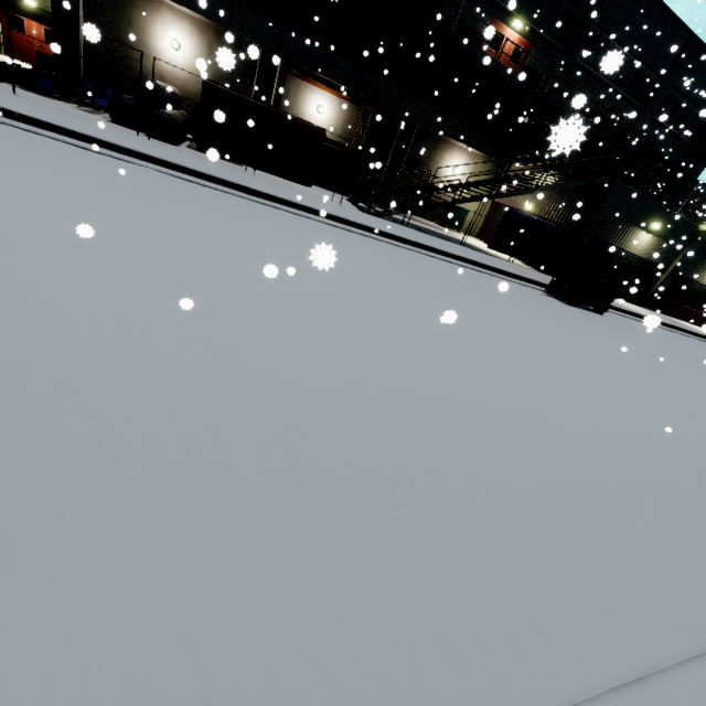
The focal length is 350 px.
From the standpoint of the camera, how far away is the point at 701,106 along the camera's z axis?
971 inches

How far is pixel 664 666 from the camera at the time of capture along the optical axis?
2.09m

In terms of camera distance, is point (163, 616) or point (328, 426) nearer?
point (163, 616)

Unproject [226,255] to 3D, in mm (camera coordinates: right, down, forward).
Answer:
(-1940, -1499, 5422)

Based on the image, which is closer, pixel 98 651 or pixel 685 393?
pixel 98 651

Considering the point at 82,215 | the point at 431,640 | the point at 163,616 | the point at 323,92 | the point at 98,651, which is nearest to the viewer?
the point at 98,651

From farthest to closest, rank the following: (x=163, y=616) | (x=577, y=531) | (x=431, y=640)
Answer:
(x=577, y=531) → (x=431, y=640) → (x=163, y=616)

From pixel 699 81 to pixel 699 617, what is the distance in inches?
1407

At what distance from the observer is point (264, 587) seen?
173 cm

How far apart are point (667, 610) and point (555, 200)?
72.4 ft

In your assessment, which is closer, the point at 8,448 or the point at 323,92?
the point at 8,448

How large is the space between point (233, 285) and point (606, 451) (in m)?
5.01

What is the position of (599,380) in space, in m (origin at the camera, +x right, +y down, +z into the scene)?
(4.60, 0.50, 6.59)

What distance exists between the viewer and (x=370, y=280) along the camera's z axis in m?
6.96

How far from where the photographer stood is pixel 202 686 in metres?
1.36

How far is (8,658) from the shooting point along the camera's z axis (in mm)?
1248

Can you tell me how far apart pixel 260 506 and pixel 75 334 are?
81.2 inches

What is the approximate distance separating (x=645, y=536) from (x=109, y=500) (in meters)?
4.10

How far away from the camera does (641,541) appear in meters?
3.01

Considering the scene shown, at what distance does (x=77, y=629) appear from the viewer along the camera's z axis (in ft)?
4.50

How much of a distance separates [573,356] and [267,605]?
25.0ft

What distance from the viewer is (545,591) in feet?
7.39

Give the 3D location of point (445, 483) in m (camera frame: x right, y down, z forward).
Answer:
(0.73, 1.03, 2.78)
